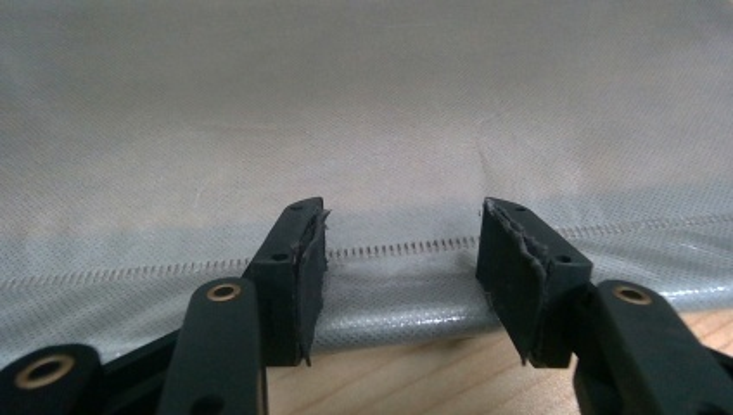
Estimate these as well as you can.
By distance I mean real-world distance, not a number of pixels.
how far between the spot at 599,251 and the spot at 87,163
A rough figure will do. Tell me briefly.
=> Estimated: 7 inches.
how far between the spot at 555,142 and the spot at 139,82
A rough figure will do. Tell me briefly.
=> Estimated: 6 inches.
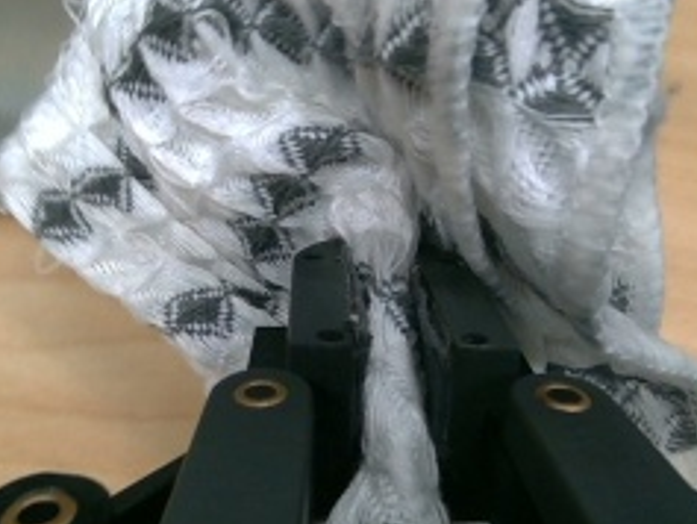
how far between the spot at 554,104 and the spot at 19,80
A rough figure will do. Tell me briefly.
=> Estimated: 6 inches.
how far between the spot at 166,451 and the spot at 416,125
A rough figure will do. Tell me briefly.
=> Estimated: 3 inches.
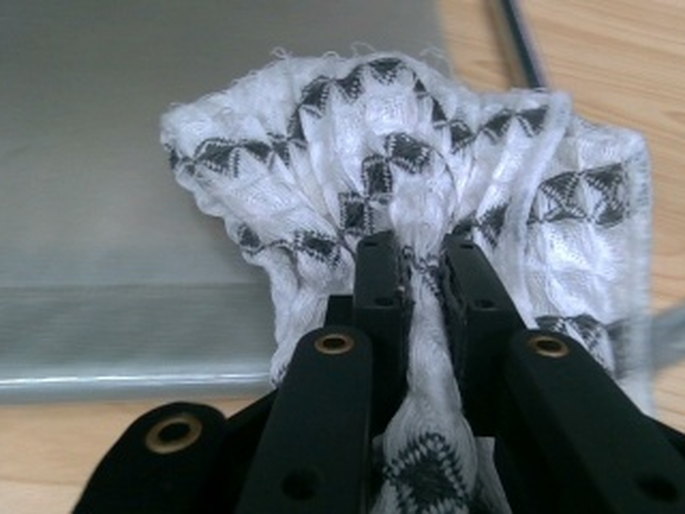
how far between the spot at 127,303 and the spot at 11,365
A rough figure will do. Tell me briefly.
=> Estimated: 1 inch.
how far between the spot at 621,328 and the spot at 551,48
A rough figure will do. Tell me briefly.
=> Estimated: 6 inches.
